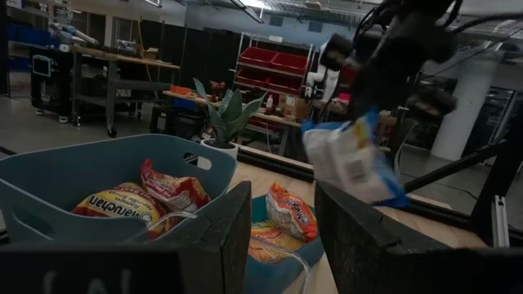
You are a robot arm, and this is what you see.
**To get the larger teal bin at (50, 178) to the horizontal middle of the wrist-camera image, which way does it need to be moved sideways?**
Right.

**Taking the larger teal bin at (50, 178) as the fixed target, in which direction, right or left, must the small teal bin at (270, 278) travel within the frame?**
Left.

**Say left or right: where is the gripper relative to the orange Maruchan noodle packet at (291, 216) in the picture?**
Left.

